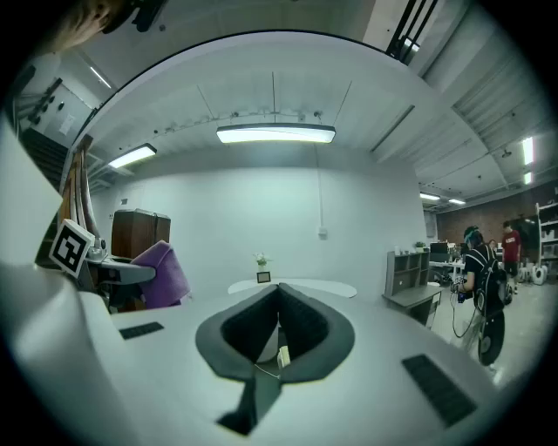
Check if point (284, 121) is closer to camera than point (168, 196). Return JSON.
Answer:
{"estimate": true}
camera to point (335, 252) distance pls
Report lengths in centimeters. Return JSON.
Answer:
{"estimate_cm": 152}
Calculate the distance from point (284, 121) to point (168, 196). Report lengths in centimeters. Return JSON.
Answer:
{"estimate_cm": 204}
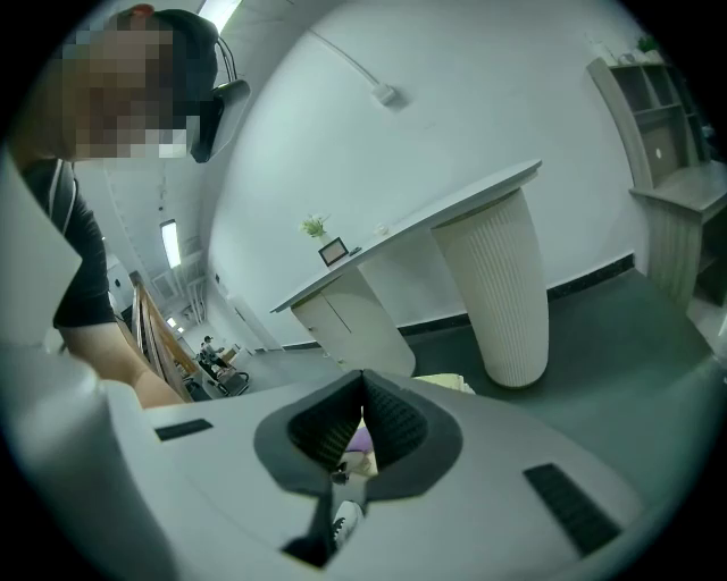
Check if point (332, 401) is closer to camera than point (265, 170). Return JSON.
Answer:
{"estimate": true}
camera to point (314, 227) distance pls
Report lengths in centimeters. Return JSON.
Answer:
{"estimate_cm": 91}
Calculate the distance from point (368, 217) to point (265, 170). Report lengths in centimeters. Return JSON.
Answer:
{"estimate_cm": 94}
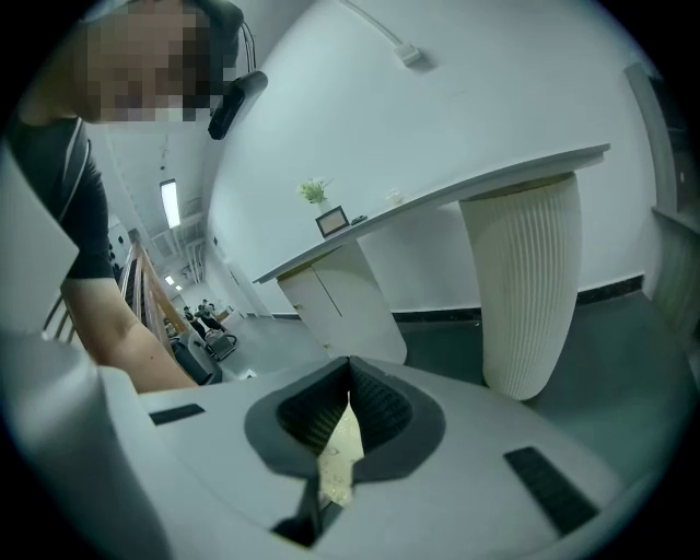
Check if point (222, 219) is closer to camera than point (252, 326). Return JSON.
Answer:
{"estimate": true}
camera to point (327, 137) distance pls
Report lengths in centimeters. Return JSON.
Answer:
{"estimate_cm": 73}
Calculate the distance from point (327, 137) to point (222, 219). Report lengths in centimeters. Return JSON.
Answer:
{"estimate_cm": 219}
